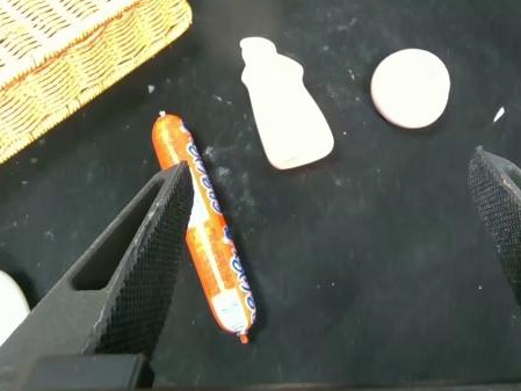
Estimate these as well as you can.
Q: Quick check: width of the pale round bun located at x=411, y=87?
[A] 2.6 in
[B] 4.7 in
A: A
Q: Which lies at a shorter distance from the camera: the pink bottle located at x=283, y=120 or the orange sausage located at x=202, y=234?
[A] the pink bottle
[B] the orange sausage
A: B
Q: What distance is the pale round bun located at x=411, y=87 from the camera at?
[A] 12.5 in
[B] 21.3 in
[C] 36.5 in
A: A
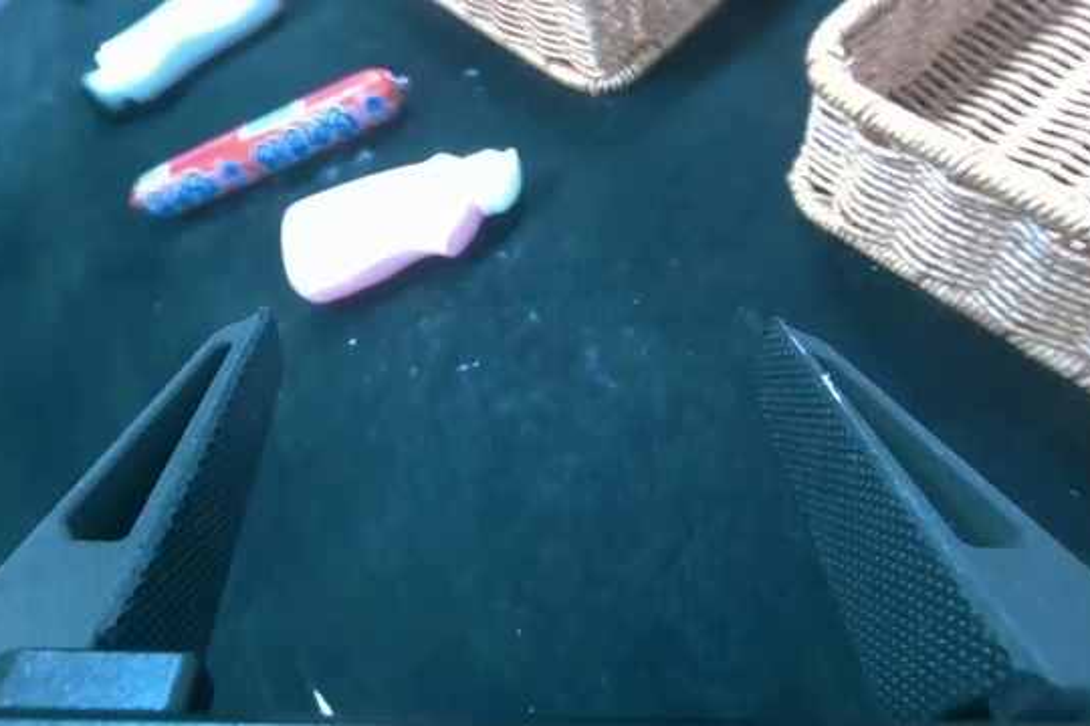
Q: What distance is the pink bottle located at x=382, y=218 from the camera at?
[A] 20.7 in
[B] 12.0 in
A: B
